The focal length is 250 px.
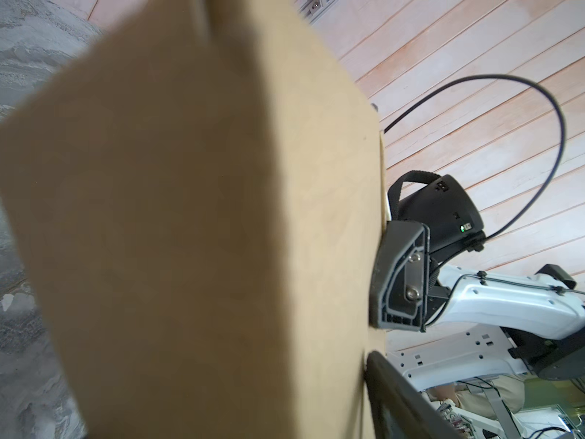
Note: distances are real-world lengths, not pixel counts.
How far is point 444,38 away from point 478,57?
0.09 m

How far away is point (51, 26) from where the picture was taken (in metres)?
0.32

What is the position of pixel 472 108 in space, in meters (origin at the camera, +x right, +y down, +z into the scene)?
(0.445, -0.256, 0.668)

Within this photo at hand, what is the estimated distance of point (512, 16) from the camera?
24.59 inches

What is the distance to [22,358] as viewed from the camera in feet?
0.55

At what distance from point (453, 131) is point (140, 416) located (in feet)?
2.67

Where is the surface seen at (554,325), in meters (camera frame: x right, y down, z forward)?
(0.314, 0.120, 0.325)

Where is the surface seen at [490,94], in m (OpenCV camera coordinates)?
(0.477, -0.282, 0.656)

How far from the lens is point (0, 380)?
0.15 meters

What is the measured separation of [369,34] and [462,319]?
67.8 centimetres

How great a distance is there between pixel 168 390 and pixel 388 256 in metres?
0.11

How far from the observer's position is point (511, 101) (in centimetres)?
65.1

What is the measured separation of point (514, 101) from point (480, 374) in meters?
0.59

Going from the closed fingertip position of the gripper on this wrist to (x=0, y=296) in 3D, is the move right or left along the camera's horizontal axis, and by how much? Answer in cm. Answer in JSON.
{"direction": "left", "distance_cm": 22.1}

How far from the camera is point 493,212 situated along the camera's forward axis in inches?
27.54

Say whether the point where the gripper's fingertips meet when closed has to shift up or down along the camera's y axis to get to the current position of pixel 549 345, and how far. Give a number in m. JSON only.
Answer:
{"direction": "down", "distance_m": 0.096}

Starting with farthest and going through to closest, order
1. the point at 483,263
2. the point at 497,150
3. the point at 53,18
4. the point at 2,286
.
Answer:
the point at 483,263
the point at 497,150
the point at 53,18
the point at 2,286

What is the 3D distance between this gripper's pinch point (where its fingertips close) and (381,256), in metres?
0.08

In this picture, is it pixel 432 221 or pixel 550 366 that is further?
pixel 550 366

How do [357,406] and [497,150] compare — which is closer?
[357,406]

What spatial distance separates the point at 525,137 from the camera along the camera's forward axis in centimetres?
65.9

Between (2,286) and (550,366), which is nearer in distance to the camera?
(2,286)

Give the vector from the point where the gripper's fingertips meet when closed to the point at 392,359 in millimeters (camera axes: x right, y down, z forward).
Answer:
(191, 189, 374)

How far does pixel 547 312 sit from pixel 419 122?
0.51 m

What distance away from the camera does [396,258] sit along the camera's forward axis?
0.446ft

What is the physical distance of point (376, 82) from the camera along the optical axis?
0.70m

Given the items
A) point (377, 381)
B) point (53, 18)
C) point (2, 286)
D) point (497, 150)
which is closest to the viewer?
point (377, 381)
